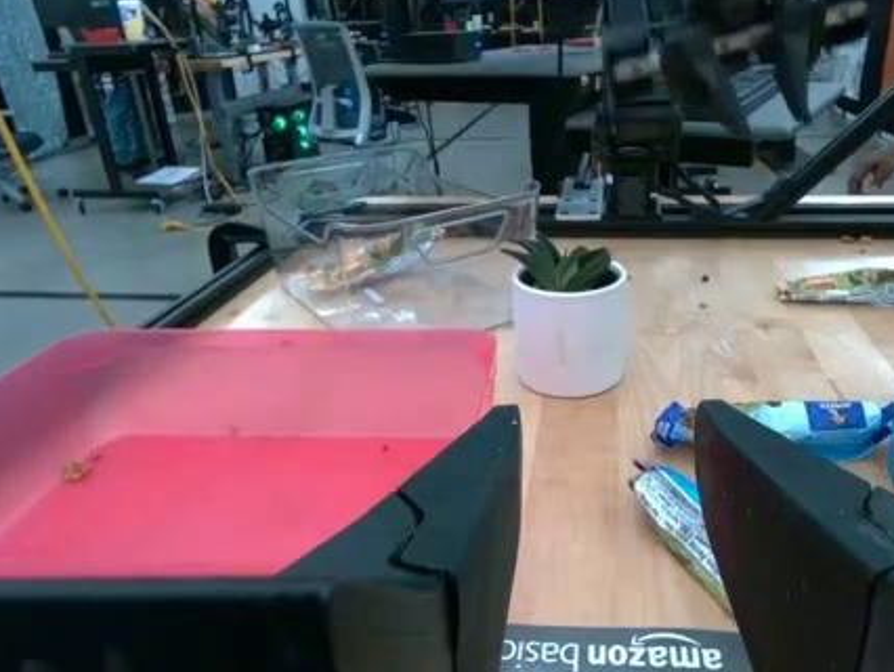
Q1. If the hand sits mid-frame, which side of it, right or left, has less room to spare because of the red tray at 168,454?
A1. Left.

Q2. After a top-bottom mirror of this image, would the part of the red tray at 168,454 sit in the left or right half?
A2. Left.

